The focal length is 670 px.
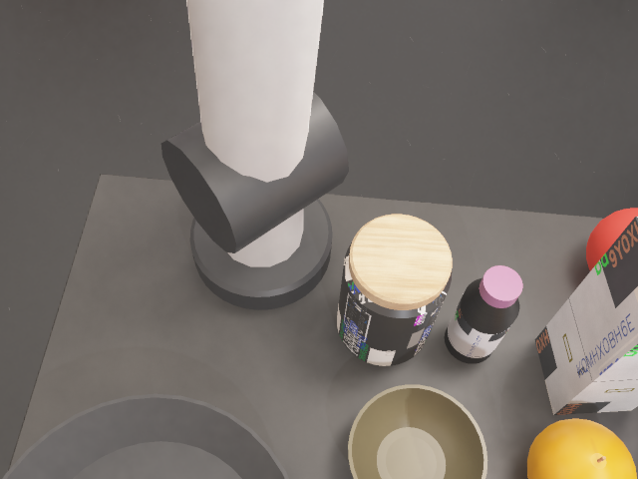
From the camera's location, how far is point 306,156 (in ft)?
1.63

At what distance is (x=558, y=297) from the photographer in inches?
24.90

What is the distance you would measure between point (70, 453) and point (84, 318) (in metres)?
0.13

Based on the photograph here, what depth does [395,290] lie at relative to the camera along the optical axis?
1.599 feet

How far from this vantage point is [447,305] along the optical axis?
62.5 cm

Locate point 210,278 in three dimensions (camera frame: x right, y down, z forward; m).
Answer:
(-0.096, 0.035, 0.596)

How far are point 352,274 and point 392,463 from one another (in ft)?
0.55

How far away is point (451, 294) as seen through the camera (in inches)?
24.83

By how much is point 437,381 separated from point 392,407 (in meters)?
0.06

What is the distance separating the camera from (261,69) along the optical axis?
376 mm

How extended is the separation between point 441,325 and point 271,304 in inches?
6.15

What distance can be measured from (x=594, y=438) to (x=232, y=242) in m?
0.30

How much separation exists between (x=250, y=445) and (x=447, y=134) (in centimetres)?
121.9

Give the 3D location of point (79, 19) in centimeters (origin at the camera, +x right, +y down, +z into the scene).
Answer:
(-63.6, -58.3, 177.1)

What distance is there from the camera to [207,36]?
0.36m

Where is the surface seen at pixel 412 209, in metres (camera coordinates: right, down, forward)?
(0.094, -0.031, 0.678)

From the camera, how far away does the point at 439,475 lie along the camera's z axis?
1.782 ft

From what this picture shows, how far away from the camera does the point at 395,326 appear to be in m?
0.51
